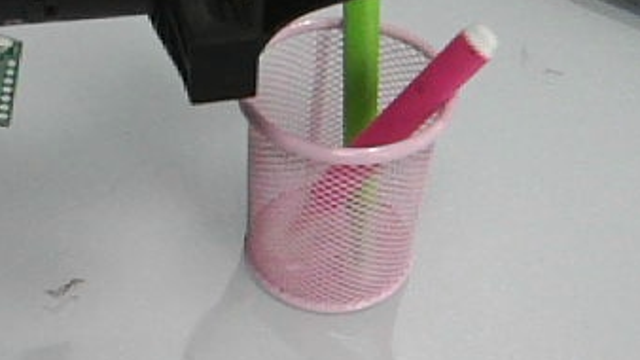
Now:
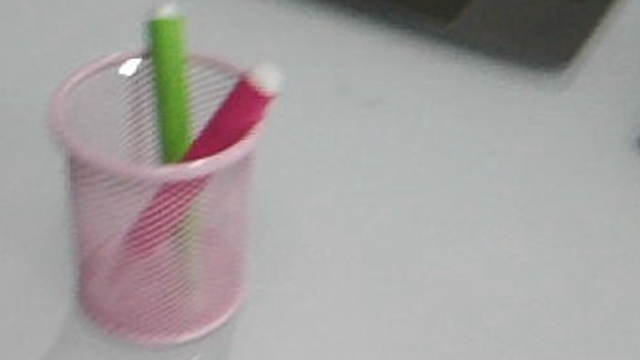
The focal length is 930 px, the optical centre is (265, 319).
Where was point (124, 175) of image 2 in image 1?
[307, 154]
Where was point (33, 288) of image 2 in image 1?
[204, 242]
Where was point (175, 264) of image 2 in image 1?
[350, 238]
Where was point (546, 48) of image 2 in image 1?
out of view
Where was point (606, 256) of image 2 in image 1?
out of view
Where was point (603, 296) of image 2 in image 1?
out of view
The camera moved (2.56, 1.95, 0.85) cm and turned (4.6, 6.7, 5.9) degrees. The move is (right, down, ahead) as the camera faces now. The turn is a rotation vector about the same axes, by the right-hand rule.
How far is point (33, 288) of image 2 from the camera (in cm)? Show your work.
In image 1: (204, 242)
Lens distortion: small
Corrected for the turn = (204, 242) rotated by (-4.6, -6.7, -5.9) degrees = (90, 329)
Disparity in x = 90 − 33 = 57 px
Pixels from centre = 90 − 265 = -175 px
Depth = (focal length × move right − pixels from centre × move ahead) ÷ disparity = (930 × 2.56 − (-175) × 0.85) ÷ 57 = (2380.8 − (-148.75)) ÷ 57 = 2529.55 ÷ 57 = 44.4 cm
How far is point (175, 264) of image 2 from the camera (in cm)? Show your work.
In image 1: (350, 238)
Lens distortion: small
Corrected for the turn = (350, 238) rotated by (-4.6, -6.7, -5.9) degrees = (236, 310)
Disparity in x = 236 − 175 = 61 px
Pixels from centre = 236 − 265 = -29 px
Depth = (focal length × move right − pixels from centre × move ahead) ÷ disparity = (930 × 2.56 − (-29) × 0.85) ÷ 61 = (2380.8 − (-24.65)) ÷ 61 = 2405.45 ÷ 61 = 39.4 cm
